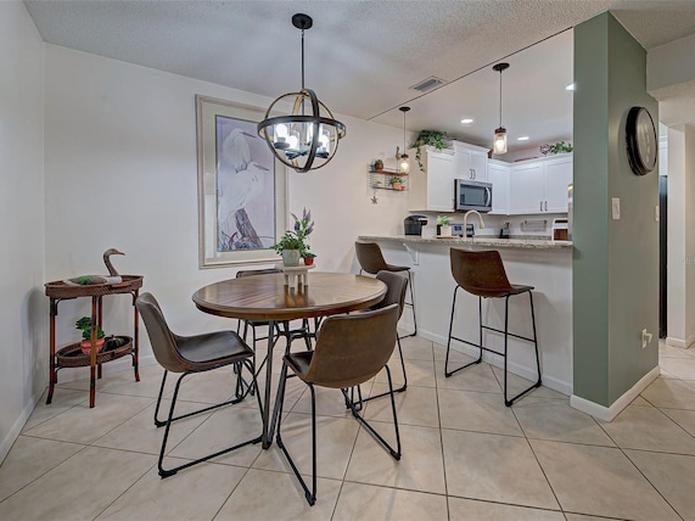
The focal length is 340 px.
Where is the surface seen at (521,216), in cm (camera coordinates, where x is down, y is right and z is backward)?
(-75, 292, -588)

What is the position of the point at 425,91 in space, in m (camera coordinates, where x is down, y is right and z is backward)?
(-1.61, 0.74, -3.30)

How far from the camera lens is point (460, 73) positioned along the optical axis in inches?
115

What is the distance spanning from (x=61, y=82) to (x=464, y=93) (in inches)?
134

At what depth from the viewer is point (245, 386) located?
7.85ft

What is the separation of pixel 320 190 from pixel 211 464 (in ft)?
9.33

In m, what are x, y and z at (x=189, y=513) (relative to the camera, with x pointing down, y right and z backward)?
(1.01, -0.63, -1.34)

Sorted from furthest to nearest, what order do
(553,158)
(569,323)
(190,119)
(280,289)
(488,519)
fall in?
(553,158)
(190,119)
(569,323)
(280,289)
(488,519)

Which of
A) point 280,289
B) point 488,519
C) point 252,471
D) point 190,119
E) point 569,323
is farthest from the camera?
point 190,119

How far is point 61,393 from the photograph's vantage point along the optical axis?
2.30 m

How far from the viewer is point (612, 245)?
6.80ft

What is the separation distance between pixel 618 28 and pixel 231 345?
118 inches

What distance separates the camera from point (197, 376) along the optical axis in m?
2.62

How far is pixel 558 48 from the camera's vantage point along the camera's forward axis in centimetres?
259

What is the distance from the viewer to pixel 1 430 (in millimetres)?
1639

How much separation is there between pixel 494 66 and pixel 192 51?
240 centimetres

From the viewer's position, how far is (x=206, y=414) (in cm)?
206

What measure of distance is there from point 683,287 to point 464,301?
82.5 inches

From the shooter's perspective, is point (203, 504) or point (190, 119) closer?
point (203, 504)

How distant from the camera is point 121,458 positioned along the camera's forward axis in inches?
65.0

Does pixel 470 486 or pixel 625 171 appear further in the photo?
pixel 625 171

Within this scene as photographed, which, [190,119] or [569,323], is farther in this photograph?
[190,119]

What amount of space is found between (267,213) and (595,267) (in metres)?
2.69
